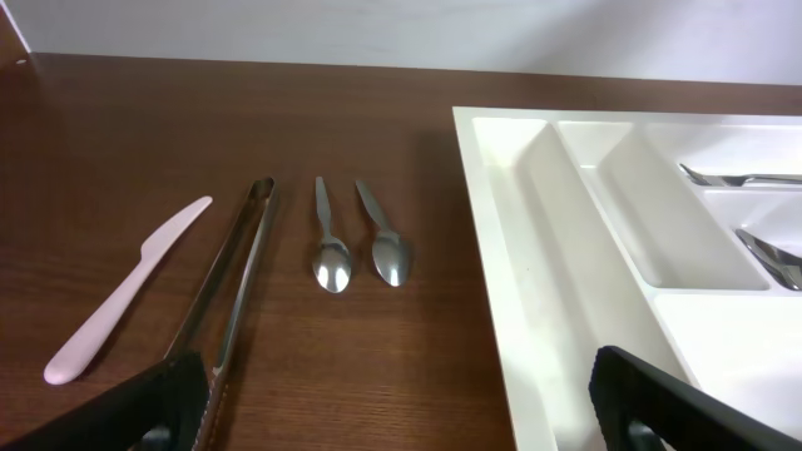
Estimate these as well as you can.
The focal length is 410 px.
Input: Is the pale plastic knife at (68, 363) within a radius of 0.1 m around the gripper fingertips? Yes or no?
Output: no
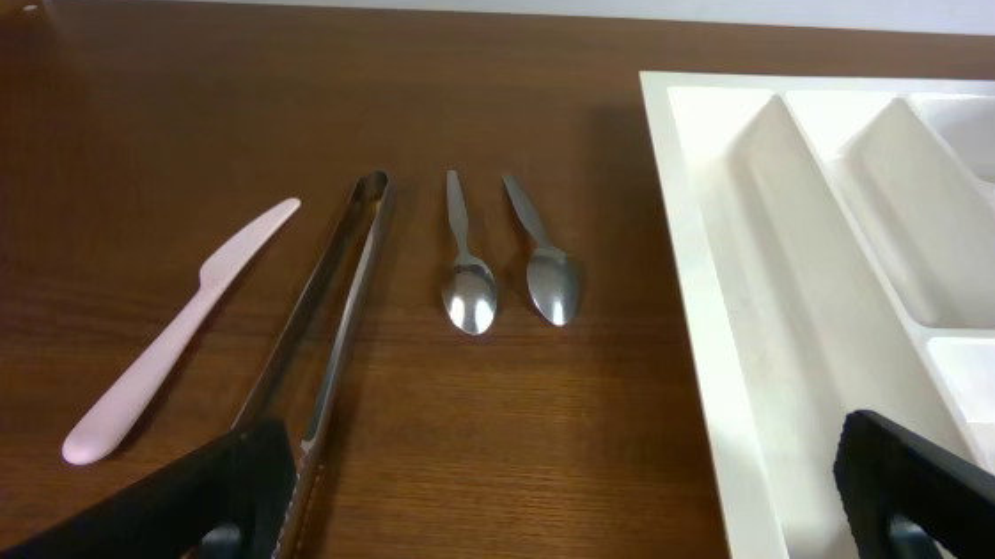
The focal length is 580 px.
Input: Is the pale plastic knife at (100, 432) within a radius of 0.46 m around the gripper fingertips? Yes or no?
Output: yes
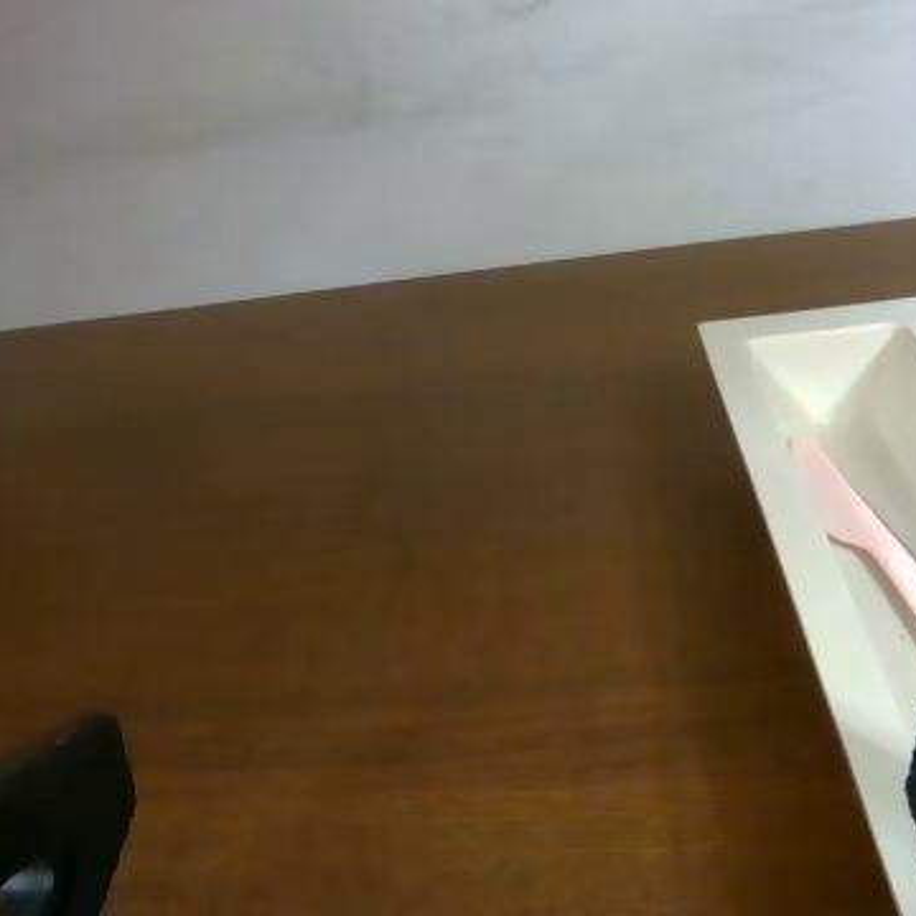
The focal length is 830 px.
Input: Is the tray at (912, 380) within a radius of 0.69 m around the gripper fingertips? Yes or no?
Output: yes
